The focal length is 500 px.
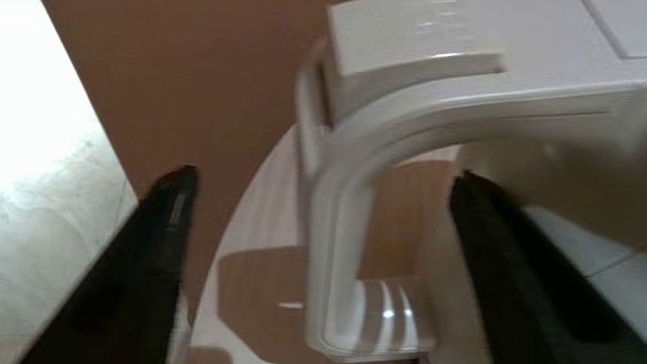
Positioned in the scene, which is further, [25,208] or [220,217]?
[25,208]

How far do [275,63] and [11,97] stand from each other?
1.23m

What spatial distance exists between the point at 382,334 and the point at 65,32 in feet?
1.33

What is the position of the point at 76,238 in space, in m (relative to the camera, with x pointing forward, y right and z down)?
(1.108, -0.562, 0.129)

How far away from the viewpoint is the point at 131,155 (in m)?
0.57

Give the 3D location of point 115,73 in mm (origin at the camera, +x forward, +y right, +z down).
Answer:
(476, -198, -103)

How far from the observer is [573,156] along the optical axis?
0.11m

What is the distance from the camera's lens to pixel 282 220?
10.70 inches

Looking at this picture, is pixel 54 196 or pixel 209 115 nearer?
pixel 209 115

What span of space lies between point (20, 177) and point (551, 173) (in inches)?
53.51

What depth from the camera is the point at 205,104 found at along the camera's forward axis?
0.51 metres

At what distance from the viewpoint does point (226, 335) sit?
23.6 cm

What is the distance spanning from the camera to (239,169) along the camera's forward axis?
59.3cm

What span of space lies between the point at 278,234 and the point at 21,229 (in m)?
1.09

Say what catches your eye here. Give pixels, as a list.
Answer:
- loop handle (337, 233)

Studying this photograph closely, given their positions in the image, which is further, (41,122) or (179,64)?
(41,122)

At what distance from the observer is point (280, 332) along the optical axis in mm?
238

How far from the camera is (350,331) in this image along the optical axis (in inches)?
6.44
